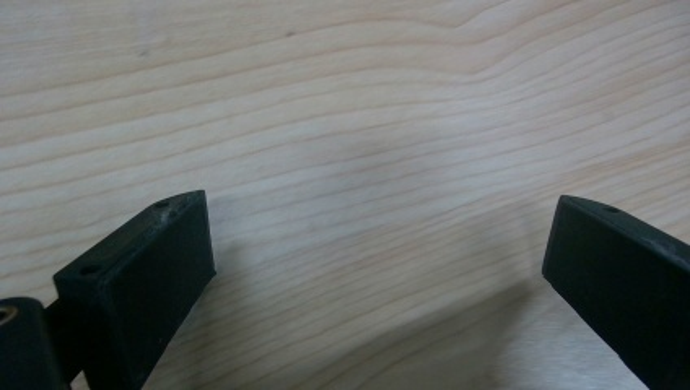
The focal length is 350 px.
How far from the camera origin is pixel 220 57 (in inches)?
5.23

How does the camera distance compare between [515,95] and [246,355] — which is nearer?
[246,355]

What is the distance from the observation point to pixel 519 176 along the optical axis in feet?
0.381

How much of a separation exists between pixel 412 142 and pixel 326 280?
55mm

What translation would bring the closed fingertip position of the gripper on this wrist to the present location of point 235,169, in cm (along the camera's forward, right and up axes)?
(0.0, -4.5, 1.6)

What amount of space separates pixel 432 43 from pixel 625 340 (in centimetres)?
11.6

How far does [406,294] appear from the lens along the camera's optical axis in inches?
3.92

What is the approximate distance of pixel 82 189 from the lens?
0.358 feet

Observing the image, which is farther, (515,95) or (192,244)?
(515,95)

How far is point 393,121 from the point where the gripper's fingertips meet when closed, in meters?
0.036

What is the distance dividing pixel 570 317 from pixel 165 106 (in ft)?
0.473

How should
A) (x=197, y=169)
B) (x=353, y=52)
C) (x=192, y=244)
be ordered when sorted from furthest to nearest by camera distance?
(x=353, y=52)
(x=197, y=169)
(x=192, y=244)

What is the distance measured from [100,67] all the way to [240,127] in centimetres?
6.1

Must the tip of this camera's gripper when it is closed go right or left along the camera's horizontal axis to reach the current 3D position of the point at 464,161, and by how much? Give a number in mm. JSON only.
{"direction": "right", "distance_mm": 30}

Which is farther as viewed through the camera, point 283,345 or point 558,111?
point 558,111

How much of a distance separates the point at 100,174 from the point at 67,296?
0.230ft

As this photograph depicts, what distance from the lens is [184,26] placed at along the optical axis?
0.139 metres

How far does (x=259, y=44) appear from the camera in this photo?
13.6cm

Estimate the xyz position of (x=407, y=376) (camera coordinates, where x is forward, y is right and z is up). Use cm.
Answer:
(9.1, 1.6, -4.7)

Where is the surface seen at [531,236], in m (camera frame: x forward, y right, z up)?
(0.108, 0.057, -0.013)

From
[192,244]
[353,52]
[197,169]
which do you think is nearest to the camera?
[192,244]

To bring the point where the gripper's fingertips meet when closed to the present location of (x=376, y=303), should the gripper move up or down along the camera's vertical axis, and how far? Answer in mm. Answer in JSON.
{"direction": "down", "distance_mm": 23}

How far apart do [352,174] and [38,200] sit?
9.7 centimetres

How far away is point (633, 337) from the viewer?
6.6cm

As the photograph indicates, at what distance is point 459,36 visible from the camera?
0.142 m

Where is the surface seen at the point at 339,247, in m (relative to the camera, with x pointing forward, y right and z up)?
(0.104, -0.002, -0.015)

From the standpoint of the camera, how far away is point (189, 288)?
0.077 metres
